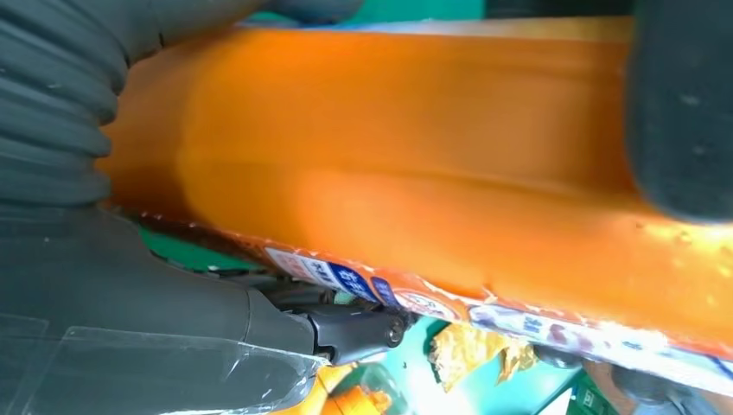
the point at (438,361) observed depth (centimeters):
42.2
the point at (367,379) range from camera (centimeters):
35.2
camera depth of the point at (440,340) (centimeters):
40.3
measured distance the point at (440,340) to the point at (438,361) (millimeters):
36
